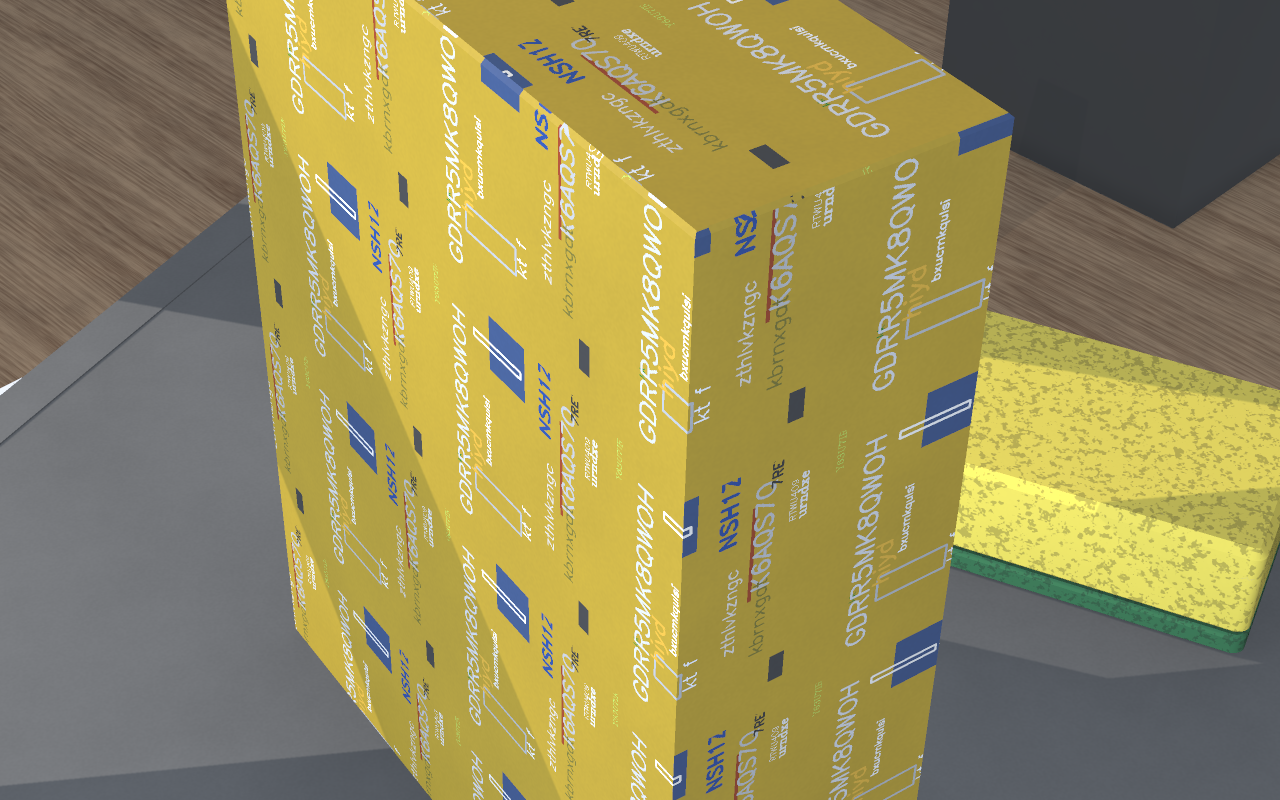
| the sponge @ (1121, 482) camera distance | 521 mm |
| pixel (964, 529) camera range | 535 mm |
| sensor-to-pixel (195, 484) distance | 564 mm |
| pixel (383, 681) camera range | 483 mm |
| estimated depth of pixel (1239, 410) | 543 mm |
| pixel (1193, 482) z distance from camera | 522 mm |
